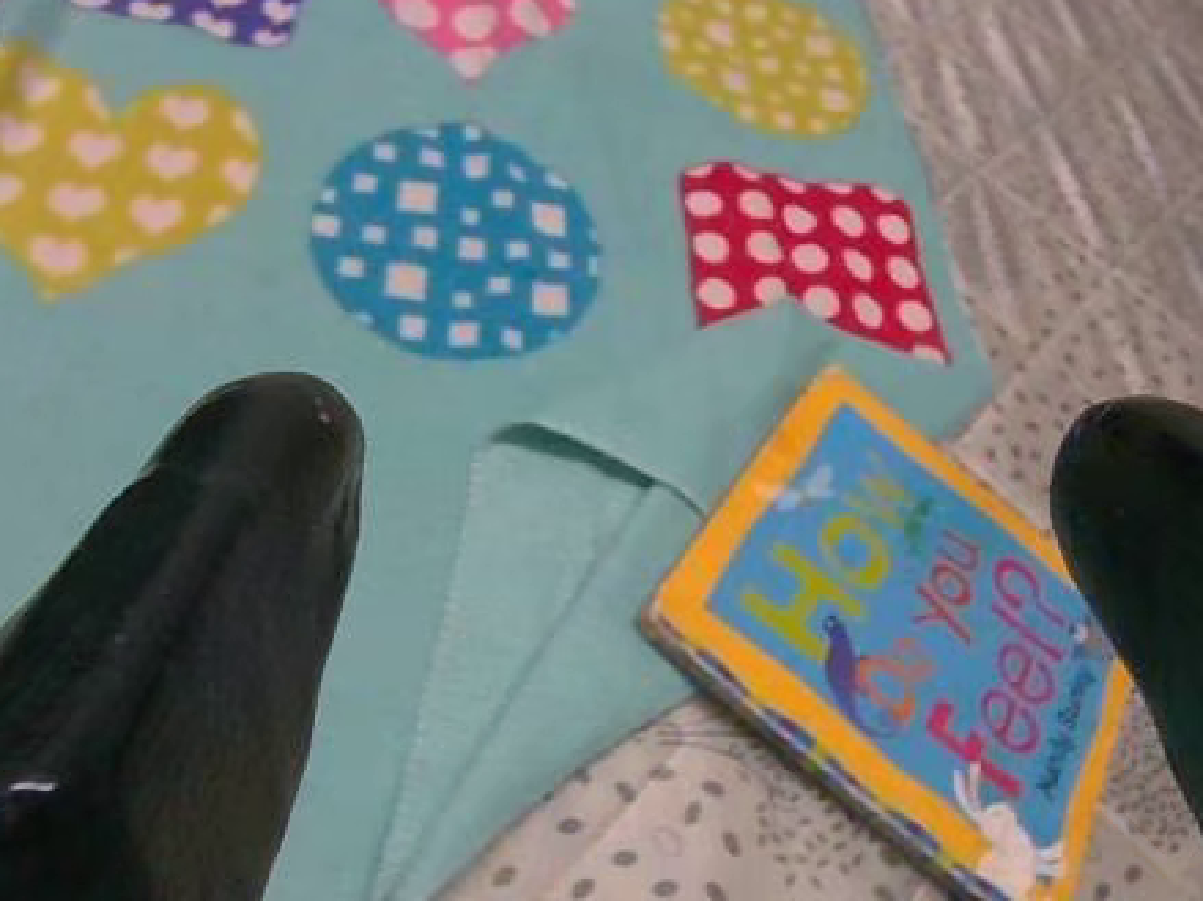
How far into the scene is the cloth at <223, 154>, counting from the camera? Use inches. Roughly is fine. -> 18in
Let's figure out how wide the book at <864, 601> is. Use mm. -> 180mm
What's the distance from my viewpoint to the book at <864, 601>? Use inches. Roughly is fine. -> 17in
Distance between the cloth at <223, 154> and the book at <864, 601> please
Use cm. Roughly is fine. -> 32cm
